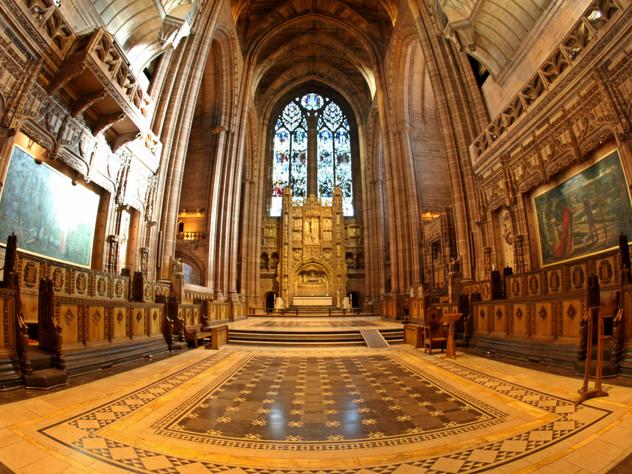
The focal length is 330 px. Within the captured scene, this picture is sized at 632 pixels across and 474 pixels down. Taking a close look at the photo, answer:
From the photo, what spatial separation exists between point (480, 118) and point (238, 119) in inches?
542

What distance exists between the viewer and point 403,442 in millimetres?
2893

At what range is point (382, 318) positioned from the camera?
17303mm

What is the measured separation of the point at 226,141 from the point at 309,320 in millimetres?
11223

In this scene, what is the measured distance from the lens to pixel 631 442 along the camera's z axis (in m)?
2.52

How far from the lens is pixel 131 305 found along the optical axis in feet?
23.1

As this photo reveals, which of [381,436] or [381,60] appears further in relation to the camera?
[381,60]

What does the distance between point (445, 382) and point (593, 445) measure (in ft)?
7.91

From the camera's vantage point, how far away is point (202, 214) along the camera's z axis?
20.2 metres

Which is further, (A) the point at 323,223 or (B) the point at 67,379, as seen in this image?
(A) the point at 323,223

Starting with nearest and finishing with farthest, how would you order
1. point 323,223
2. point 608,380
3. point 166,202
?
point 608,380, point 166,202, point 323,223

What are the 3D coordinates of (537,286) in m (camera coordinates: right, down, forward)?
(4.86, 1.08, 7.24)

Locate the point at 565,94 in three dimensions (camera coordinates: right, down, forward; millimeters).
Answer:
(5726, -3282, 7560)

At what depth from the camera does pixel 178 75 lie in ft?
39.4

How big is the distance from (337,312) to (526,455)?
21.2m

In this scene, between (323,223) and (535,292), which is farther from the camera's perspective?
(323,223)

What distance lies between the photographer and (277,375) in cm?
559

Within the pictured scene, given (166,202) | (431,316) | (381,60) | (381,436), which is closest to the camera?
(381,436)

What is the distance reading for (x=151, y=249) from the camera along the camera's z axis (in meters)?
10.8

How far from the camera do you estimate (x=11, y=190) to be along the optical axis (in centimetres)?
645

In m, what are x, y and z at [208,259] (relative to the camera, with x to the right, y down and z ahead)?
(-5.45, 1.12, 16.51)

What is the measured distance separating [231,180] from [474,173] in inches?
512

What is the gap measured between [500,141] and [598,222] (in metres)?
3.88
